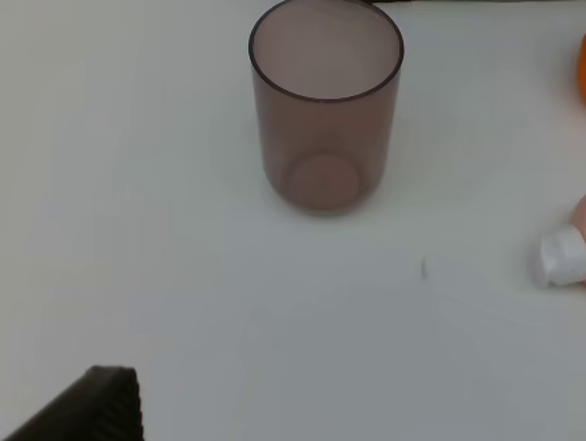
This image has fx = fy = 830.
Q1. How far from point column 346, row 43 is point column 437, row 173? I need it in centimetres.
A1. Close to 9.5 centimeters.

Q2. Say the depth of point column 346, row 43. I need it in centimetres.
A2. Around 40.8 centimeters.

Q3. Tell me how far into the scene point column 437, row 173 sits, measured from the camera. I need it in centimetres.
A3. That's 45.7 centimeters.

Q4. Depth to point column 352, row 220, please. I need it in centimetres.
A4. It's roughly 44.2 centimeters from the lens.

Q5. Which of the two, point column 170, row 278 or point column 557, row 47, is further from the camera?
A5. Farther: point column 557, row 47

Q6. Measure point column 581, row 382 to point column 352, row 220, straight line. I need it in centimetres.
A6. approx 13.8 centimeters

Q7. Give the depth of point column 581, row 382 relative to the camera. I need it in centimetres.
A7. Looks like 38.7 centimeters.

Q8. Judge whether point column 51, row 297 lies more than 20 centimeters away from the camera. Reply YES or NO.
A8. YES

